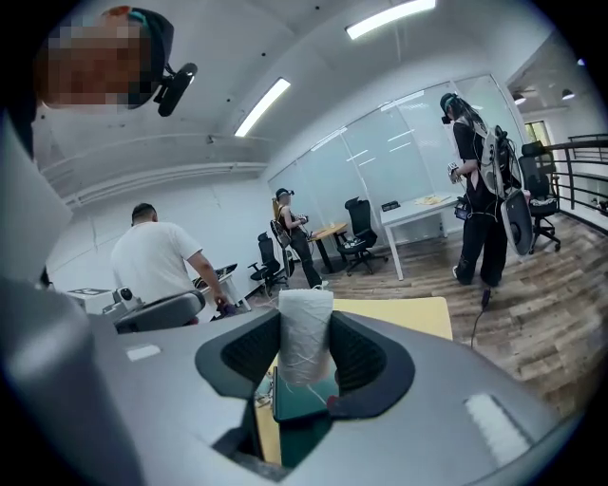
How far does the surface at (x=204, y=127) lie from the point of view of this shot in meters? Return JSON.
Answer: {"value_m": 2.01}
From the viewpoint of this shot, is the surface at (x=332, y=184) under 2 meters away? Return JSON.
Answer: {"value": false}
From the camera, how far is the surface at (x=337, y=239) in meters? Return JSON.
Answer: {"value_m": 2.55}
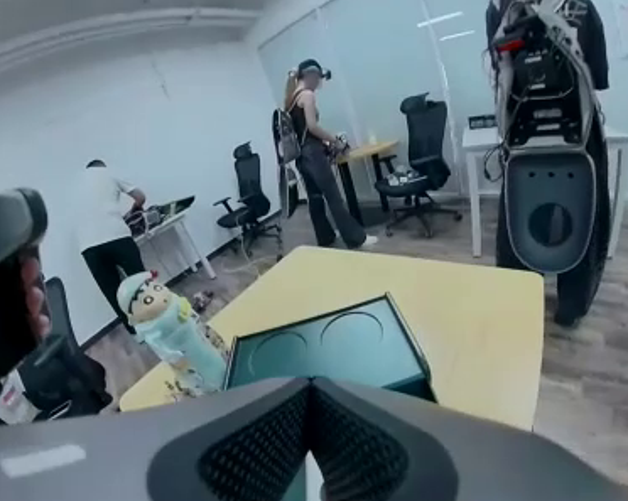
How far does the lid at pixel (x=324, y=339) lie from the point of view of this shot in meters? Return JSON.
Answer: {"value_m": 0.32}
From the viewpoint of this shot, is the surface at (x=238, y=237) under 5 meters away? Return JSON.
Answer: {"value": true}
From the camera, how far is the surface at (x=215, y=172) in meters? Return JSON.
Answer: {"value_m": 2.80}
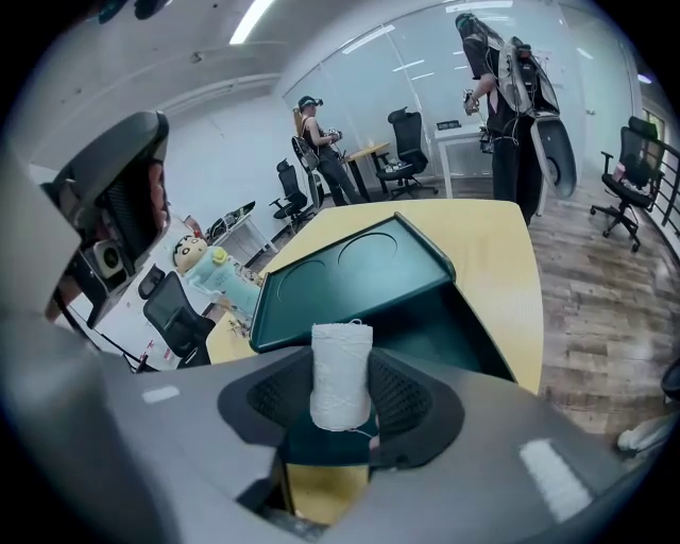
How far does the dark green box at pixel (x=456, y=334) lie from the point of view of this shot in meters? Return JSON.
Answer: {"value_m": 0.15}
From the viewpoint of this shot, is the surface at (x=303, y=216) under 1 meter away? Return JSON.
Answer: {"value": false}
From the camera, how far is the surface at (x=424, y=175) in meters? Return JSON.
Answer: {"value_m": 2.07}
